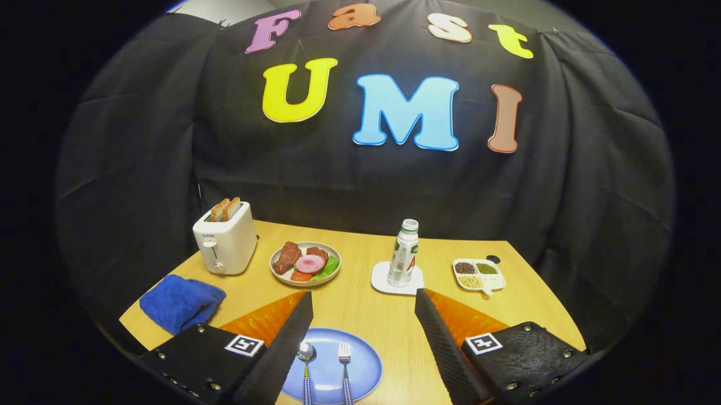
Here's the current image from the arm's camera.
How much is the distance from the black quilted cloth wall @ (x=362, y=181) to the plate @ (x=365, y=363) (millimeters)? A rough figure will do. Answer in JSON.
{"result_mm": 622}

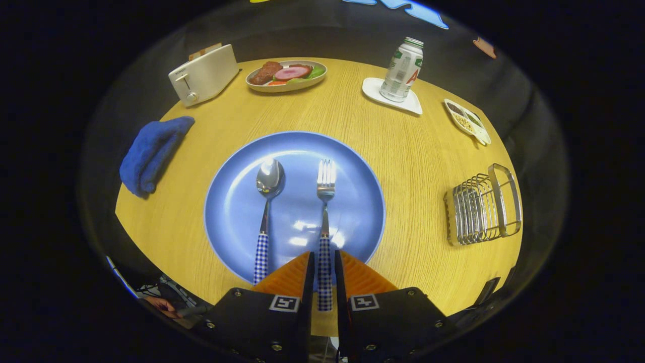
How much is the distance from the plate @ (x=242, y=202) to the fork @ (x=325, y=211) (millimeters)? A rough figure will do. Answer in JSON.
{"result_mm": 98}

